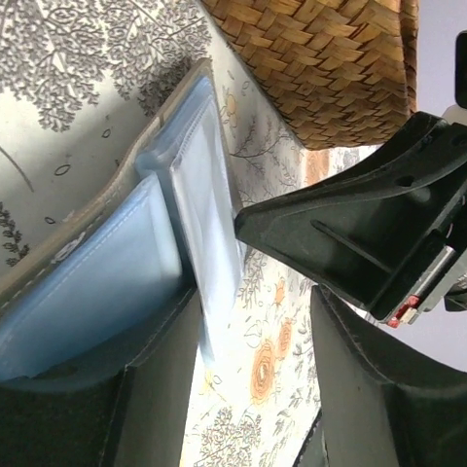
What is the depth gap between the gripper fingertips and the wicker basket at (326, 51), along the approach direction only?
about 4.4 in

How far left or right of the fingertips is the wicker basket at (326, 51)?
right by 1.2 in

